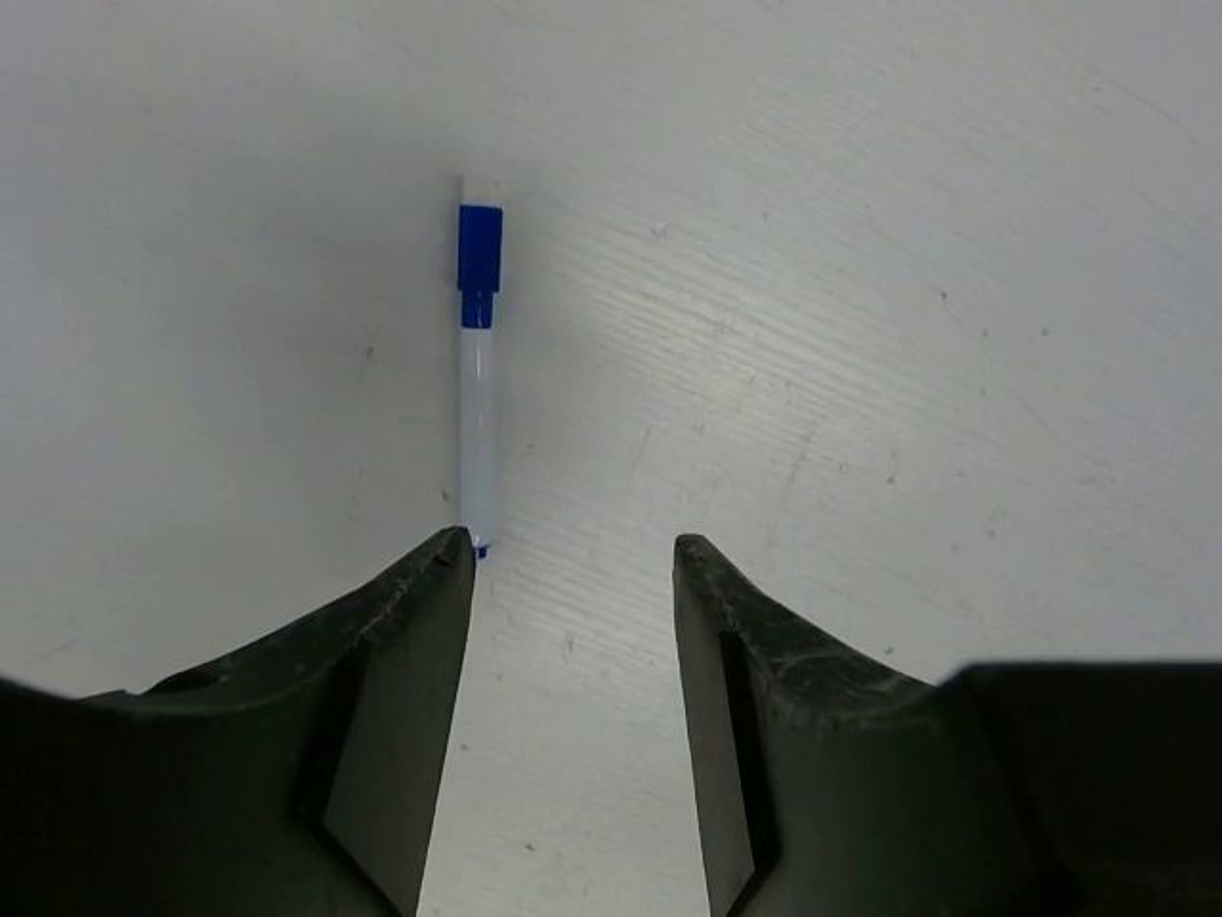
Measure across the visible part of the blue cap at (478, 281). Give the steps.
True size ~ 3.3 cm
Endpoints: (476, 328), (482, 206)
Size in the image = sqrt((482 - 476)**2 + (328 - 206)**2) = 122 px
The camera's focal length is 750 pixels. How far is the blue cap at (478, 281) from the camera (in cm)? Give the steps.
Depth = focal length * true size / size in the image = 750 * 3.3 / 122 = 20.3 cm
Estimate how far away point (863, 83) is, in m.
0.21
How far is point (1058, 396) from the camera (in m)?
0.24
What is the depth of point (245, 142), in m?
0.20
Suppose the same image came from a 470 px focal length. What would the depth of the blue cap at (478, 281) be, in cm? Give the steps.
Depth = focal length * true size / size in the image = 470 * 3.3 / 122 = 12.7 cm
